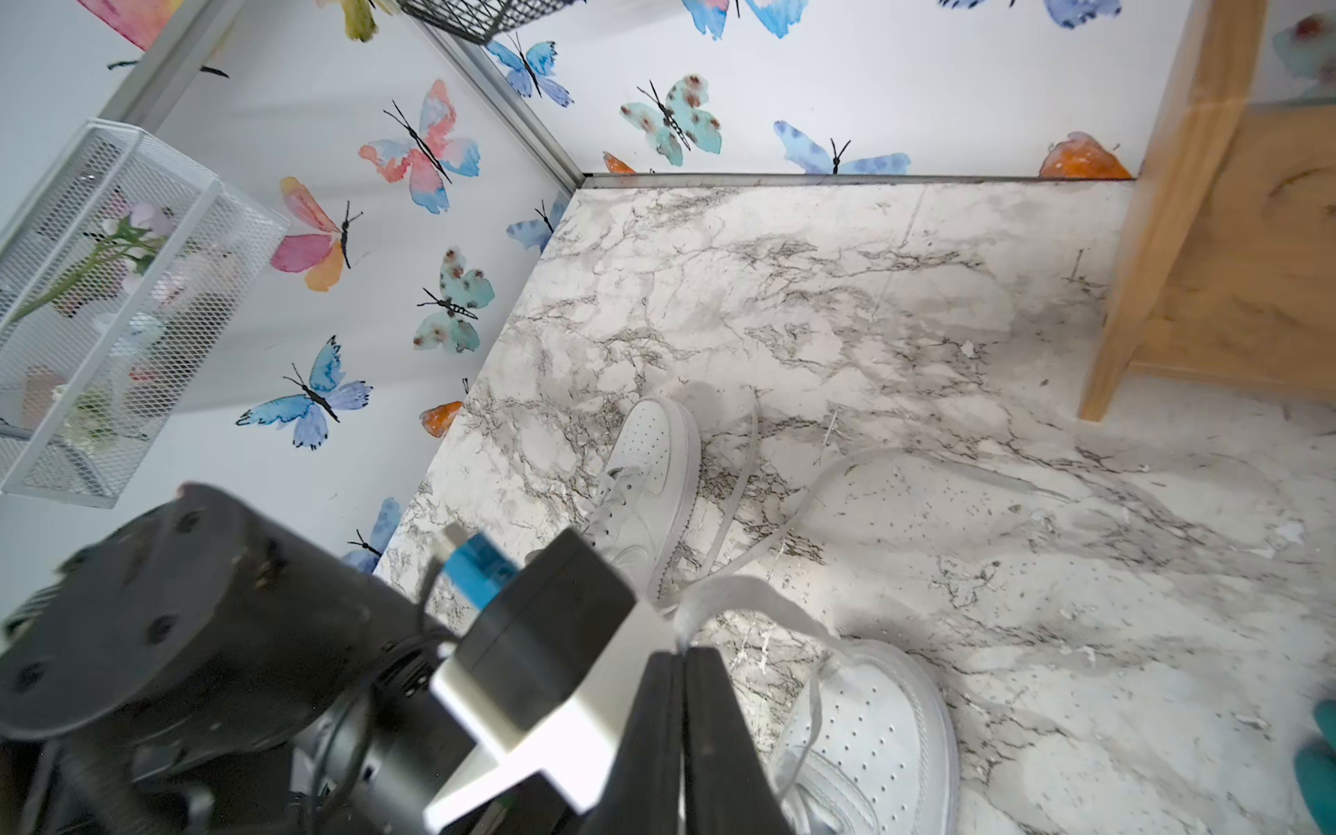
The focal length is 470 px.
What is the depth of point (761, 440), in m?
0.414
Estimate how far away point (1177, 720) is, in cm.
23.8
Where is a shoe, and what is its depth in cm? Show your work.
Pixel: (651, 474)
Endpoints: (599, 478), (690, 512)
Apparent size = sqrt((690 - 599)**2 + (512 - 478)**2) = 97 px
Physical size ~ 8.4 cm
Depth = focal length * physical size / apparent size = 470 * 8.4 / 97 = 40.7 cm
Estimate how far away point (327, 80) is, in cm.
53.5
